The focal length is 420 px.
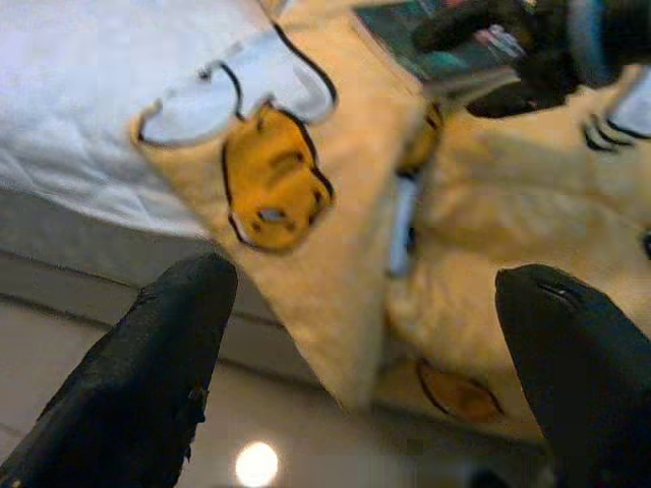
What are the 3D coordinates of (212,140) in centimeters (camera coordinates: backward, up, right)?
(-40.9, 10.7, -11.8)

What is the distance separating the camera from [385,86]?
35.9cm

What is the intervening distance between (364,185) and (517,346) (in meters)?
0.258

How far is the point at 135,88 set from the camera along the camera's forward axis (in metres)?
0.481

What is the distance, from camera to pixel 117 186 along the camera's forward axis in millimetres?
492

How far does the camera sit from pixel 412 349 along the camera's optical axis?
38.8 cm

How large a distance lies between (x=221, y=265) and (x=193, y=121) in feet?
1.226

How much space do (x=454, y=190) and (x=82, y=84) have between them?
18.36 inches

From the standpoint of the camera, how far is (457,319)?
0.367 meters

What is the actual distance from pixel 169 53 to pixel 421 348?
46.4 centimetres

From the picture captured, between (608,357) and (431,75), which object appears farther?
(431,75)

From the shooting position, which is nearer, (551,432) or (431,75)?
(551,432)

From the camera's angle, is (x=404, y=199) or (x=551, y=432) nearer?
(x=551, y=432)

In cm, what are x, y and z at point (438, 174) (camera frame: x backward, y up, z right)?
(-36.2, 6.5, 9.5)

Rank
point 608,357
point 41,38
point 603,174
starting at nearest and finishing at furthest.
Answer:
point 608,357 → point 603,174 → point 41,38

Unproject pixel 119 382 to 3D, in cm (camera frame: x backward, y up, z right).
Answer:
(-5.8, -1.9, -3.0)

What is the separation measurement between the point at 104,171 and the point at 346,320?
13.64 inches

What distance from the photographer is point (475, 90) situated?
0.385m

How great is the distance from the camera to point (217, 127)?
41.4cm

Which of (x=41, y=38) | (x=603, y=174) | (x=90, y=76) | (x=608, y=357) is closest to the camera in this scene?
(x=608, y=357)

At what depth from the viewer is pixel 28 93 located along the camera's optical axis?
514mm

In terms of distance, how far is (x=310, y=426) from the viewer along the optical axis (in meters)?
0.803

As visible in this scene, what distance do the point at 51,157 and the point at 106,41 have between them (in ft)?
0.608
